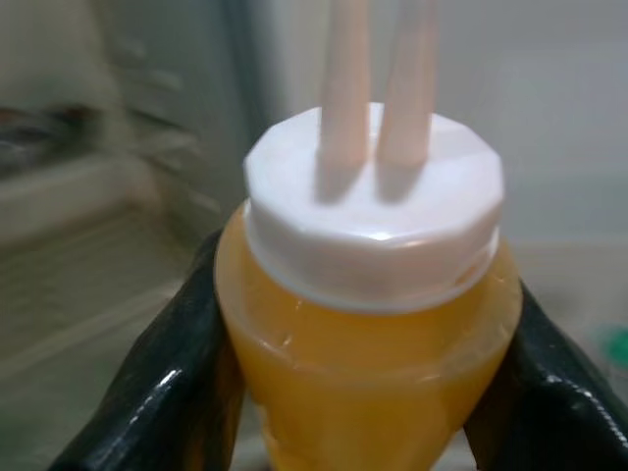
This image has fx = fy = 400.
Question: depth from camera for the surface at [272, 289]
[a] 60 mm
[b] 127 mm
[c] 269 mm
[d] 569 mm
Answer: [a]

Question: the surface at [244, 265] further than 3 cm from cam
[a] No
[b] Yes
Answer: [b]

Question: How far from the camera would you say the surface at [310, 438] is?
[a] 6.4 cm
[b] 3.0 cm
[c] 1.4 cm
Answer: [a]

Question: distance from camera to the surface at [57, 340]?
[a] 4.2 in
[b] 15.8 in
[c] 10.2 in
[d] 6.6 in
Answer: [b]

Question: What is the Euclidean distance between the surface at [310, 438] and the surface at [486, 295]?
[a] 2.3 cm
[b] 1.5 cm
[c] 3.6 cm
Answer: [c]

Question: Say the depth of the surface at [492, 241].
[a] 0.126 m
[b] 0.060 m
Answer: [b]

